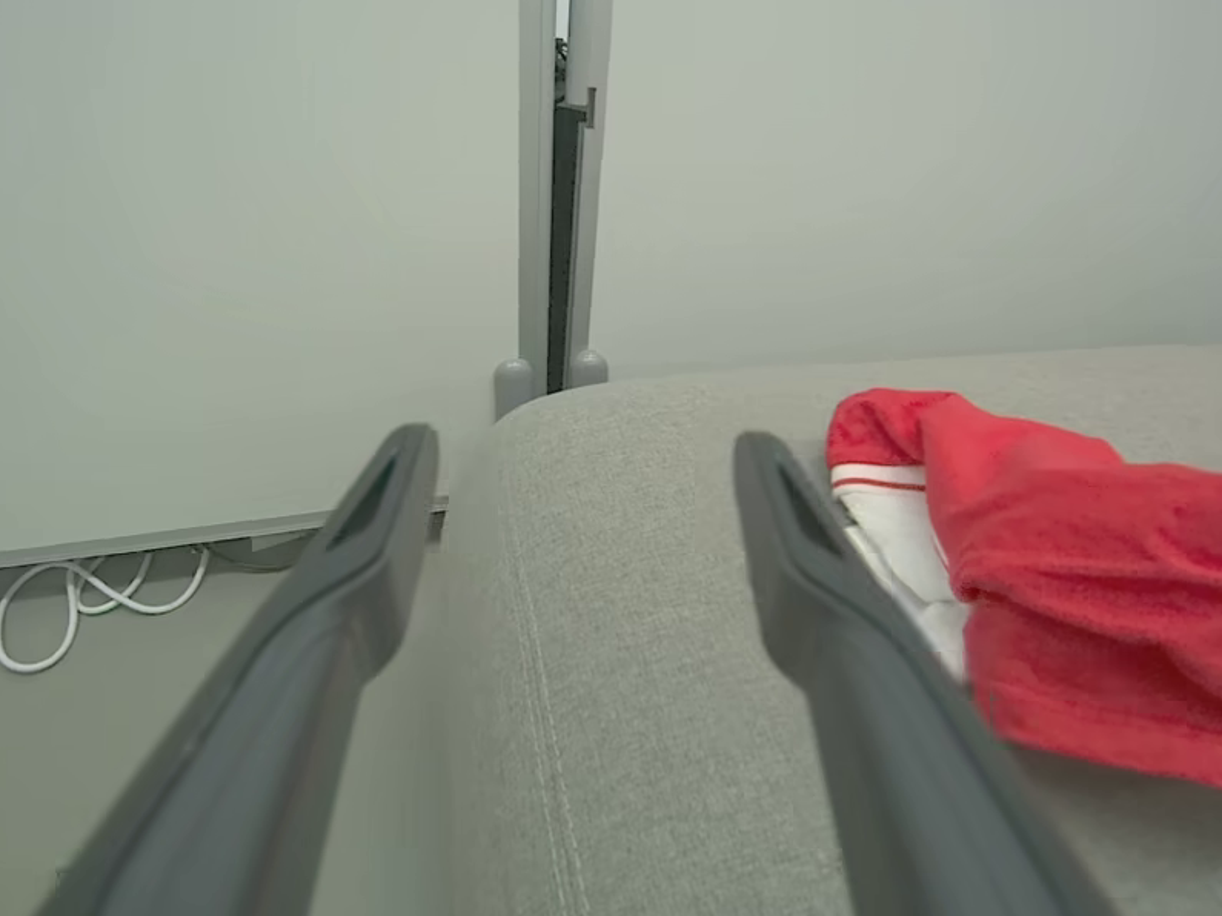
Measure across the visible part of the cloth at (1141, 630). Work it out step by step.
Physical span ≈ 8.6 cm
Edge pixels: (1104, 763), (1188, 467)
Apparent span = √((1188 - 1104)² + (763 - 467)²) = 308 px
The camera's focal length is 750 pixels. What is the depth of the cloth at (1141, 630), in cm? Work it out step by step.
Depth = focal length · physical span / apparent span = 750 · 8.6 / 308 = 20.9 cm
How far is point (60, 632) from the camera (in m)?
0.714
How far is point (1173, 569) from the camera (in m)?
0.196
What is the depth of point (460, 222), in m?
0.664
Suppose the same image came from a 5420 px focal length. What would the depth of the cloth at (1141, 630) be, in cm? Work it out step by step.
Depth = focal length · physical span / apparent span = 5420 · 8.6 / 308 = 151.3 cm
